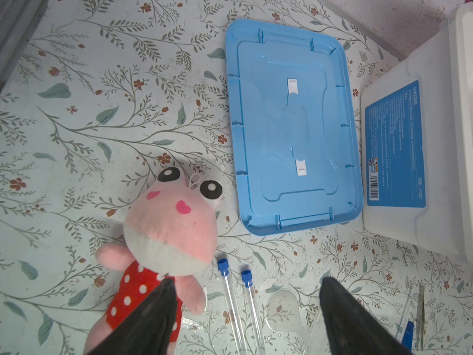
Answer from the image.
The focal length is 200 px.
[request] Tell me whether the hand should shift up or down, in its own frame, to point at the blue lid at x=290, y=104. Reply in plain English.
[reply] In the end effector's frame, pointing straight at the blue lid at x=290, y=104 requires the gripper to move up.
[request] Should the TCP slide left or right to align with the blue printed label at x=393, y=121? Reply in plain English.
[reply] The lateral correction needed for the blue printed label is to the right.
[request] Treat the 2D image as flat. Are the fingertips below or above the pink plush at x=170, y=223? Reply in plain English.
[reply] In the 2D image, the fingertips are below the pink plush at x=170, y=223.
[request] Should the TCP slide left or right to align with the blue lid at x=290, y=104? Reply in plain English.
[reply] The lateral correction needed for the blue lid at x=290, y=104 is to the right.
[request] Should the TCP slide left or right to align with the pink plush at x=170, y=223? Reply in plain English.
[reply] The lateral correction needed for the pink plush is to the left.
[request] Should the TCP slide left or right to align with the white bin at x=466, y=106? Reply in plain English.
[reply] The lateral correction needed for the white bin is to the right.
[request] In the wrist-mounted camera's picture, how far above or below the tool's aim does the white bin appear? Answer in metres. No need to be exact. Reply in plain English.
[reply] In the wrist camera image, the vertical offset of the white bin from the gripper's pointing line is 0.05 m up.
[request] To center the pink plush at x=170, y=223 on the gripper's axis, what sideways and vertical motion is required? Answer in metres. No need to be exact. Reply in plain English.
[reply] Aligning the claw with the pink plush at x=170, y=223 in the tool frame takes 0.08 m left and 0.04 m down.
